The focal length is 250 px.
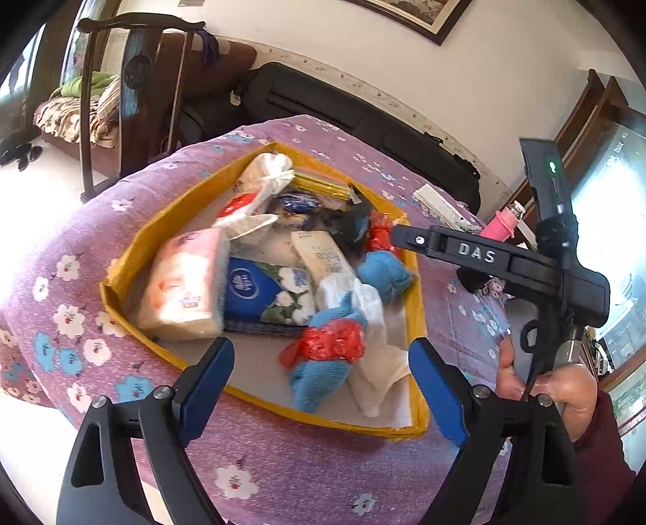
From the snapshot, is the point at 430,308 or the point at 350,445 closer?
the point at 350,445

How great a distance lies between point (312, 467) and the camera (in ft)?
0.394

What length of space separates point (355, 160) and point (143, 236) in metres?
0.544

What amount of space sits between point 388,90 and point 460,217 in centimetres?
130.1

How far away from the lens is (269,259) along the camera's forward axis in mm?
228

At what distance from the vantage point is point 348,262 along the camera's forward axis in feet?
0.858

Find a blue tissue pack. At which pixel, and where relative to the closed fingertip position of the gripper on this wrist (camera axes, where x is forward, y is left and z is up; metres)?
[250,286], offset (0.036, 0.049, 0.025)

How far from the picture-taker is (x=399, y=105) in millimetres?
1420

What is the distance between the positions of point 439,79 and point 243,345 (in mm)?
1985

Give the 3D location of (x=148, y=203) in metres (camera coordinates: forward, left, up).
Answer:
(0.189, 0.166, 0.065)

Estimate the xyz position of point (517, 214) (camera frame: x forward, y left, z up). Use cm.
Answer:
(59.0, -61.8, 18.3)

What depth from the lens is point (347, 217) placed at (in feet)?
0.899

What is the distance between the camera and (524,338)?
0.122 metres

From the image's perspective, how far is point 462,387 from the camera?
2.76 inches

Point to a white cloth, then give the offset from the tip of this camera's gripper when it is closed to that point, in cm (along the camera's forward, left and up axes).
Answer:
[375, 343], offset (5.1, -4.1, -2.0)

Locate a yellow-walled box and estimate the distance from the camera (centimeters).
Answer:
(133, 250), 12.3 centimeters

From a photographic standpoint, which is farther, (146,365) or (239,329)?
(239,329)

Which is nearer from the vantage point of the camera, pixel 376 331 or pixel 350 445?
pixel 350 445

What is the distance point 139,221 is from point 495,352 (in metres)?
0.496

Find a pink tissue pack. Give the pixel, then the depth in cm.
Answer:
(182, 283), 12.9 cm

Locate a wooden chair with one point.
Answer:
(133, 80)

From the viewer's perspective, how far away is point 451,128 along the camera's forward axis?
1437mm
